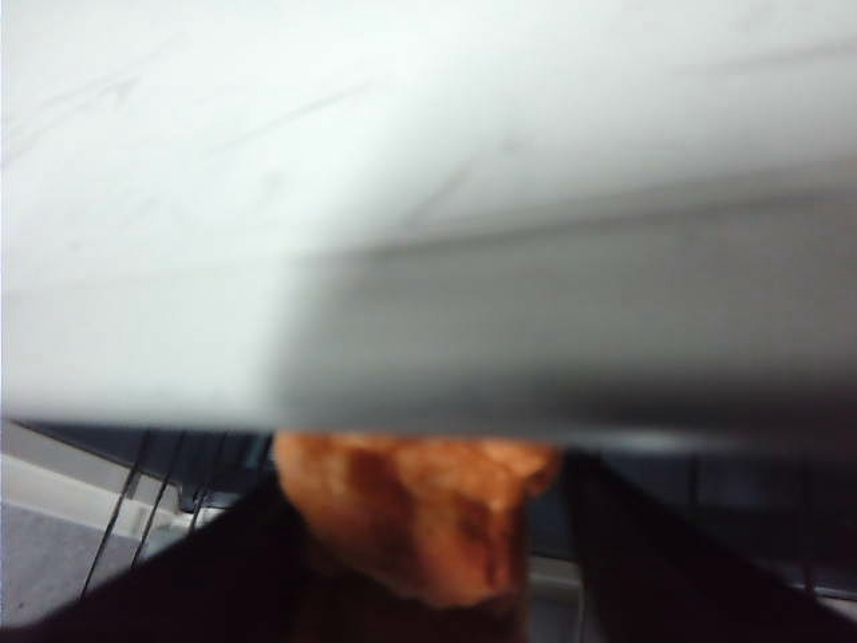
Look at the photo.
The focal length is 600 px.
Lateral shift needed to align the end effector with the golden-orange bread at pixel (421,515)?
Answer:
0.004 m left
